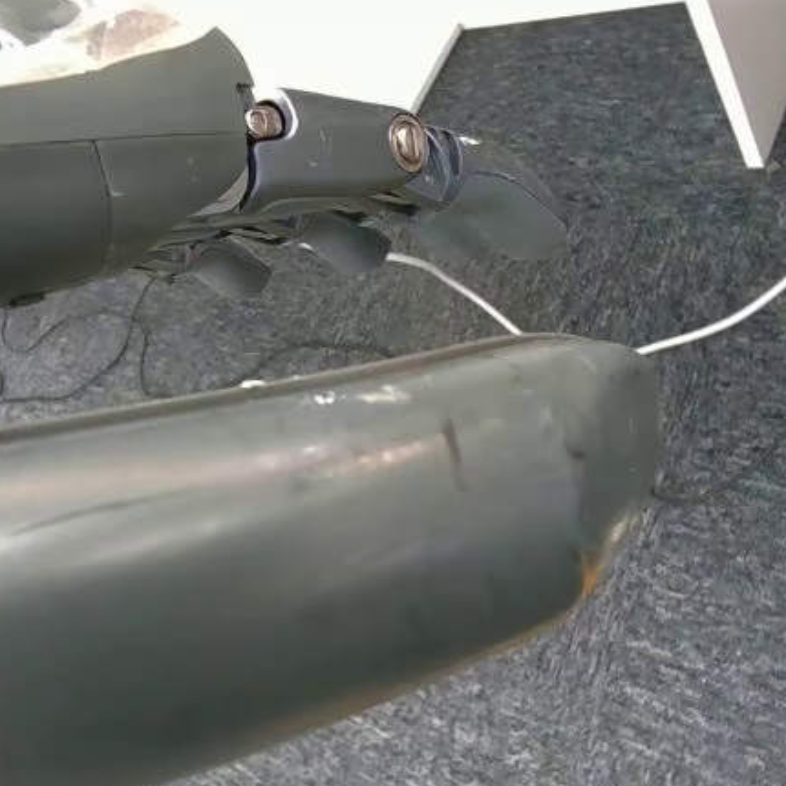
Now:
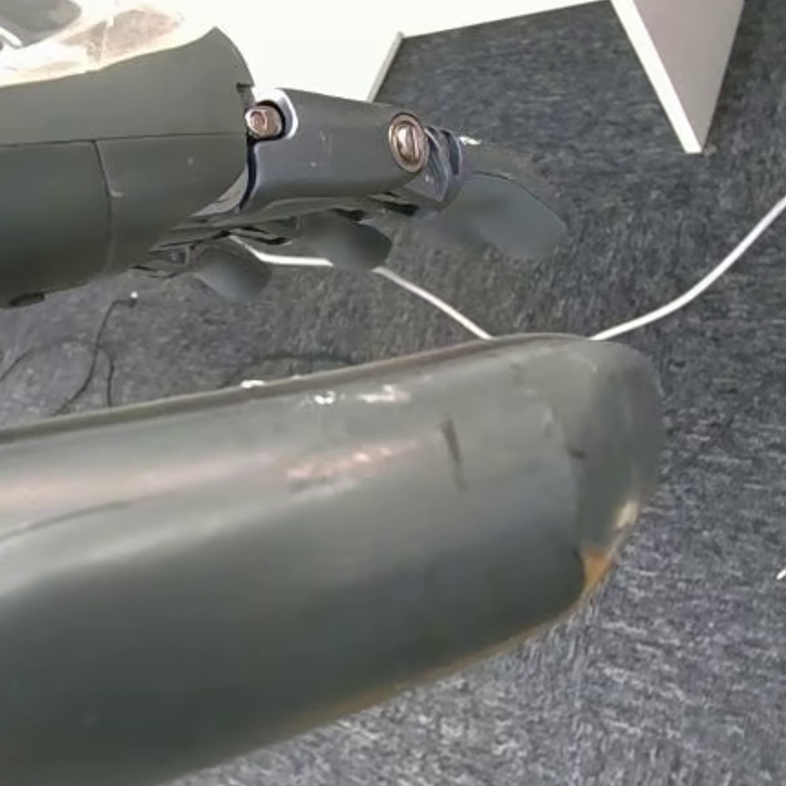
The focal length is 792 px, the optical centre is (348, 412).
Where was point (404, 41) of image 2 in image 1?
[464, 33]
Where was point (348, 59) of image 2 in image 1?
[408, 51]
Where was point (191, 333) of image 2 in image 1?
[227, 314]
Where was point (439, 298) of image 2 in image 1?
[482, 298]
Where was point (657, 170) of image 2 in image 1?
[715, 183]
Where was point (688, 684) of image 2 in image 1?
[710, 711]
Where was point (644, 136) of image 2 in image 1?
[705, 147]
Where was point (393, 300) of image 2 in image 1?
[435, 296]
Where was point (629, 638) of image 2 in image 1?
[653, 659]
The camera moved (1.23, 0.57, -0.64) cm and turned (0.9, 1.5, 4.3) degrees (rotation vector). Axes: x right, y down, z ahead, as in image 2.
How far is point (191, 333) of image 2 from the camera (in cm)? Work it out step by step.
In image 1: (227, 314)
Lens distortion: small
Corrected for the turn = (227, 314) rotated by (-0.9, -1.5, -4.3) degrees = (199, 336)
Parallax in x = 199 − 191 = 8 px, too small to triangulate
Estimated depth ≈ 101.6 cm
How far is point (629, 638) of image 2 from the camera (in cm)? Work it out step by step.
In image 1: (653, 659)
Lens distortion: small
Corrected for the turn = (653, 659) rotated by (-0.9, -1.5, -4.3) degrees = (649, 647)
Parallax in x = 649 − 629 = 20 px
Pixels from centre = 649 − 348 = 301 px
Depth = (focal length × move right − pixels from centre × move ahead) / parallax = (792 × 1.23 − 301 × (-0.64)) / 20 = (974.16 − (-192.64)) / 20 = 1166.8 / 20 = 58.3 cm
